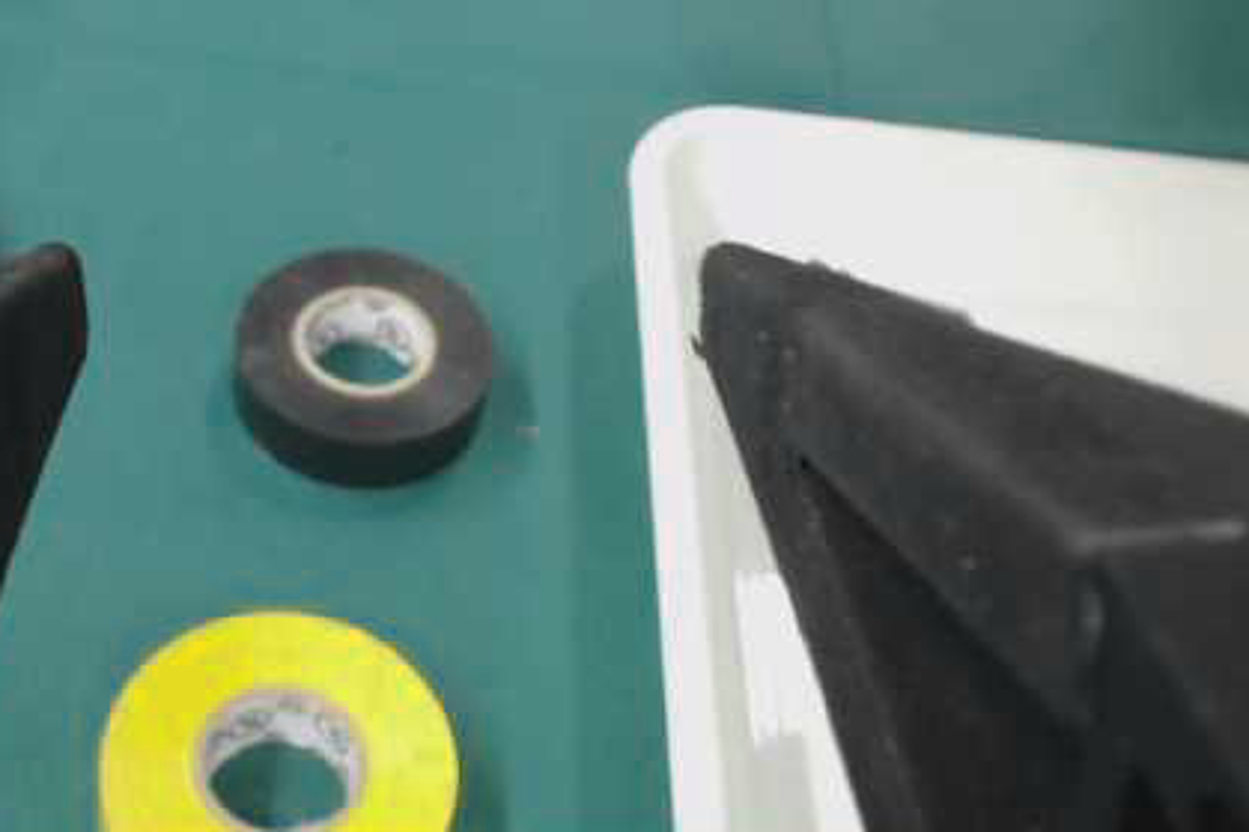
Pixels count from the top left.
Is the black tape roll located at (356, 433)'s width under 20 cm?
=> Yep
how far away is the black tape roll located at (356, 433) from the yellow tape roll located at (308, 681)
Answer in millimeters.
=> Straight line: 68 mm.
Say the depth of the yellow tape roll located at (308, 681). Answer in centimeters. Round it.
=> 41 cm or so.
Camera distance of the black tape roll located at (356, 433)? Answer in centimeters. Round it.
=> Roughly 46 cm.
